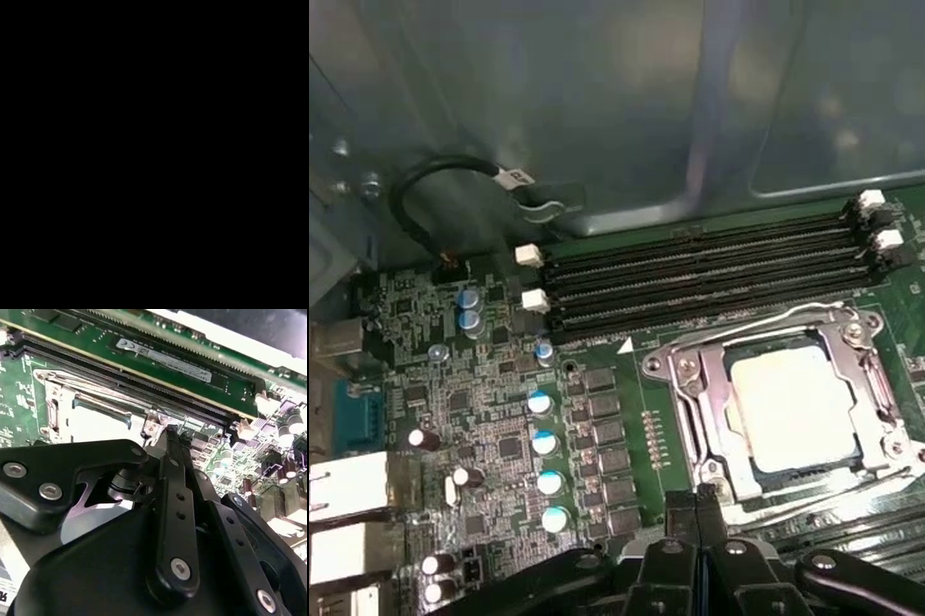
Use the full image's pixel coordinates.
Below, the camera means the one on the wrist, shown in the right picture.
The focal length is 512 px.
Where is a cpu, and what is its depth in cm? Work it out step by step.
Position in the image: (793, 409)
Edges: (730, 419), (850, 397)
Apparent size = sqrt((850 - 730)**2 + (419 - 397)**2) = 122 px
Real size ~ 4.7 cm
Distance = focal length * real size / apparent size = 512 * 4.7 / 122 = 19.7 cm
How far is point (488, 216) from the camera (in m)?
0.197
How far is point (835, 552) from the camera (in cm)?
10.9
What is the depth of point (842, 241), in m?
0.223
